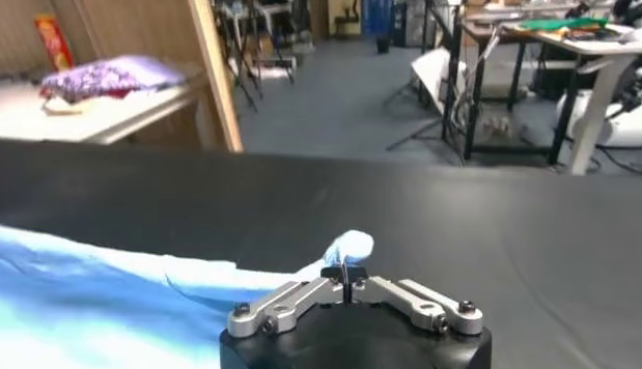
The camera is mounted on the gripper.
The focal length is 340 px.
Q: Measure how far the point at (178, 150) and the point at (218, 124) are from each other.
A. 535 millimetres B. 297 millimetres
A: A. 535 millimetres
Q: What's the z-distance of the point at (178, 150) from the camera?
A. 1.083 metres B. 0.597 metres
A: B. 0.597 metres
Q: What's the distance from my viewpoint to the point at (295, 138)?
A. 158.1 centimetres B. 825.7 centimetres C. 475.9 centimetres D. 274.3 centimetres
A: D. 274.3 centimetres
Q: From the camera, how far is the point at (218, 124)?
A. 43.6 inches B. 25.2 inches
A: A. 43.6 inches
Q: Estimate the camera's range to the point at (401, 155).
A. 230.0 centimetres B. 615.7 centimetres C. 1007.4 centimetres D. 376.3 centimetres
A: A. 230.0 centimetres
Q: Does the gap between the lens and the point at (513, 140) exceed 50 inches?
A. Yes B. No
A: A. Yes
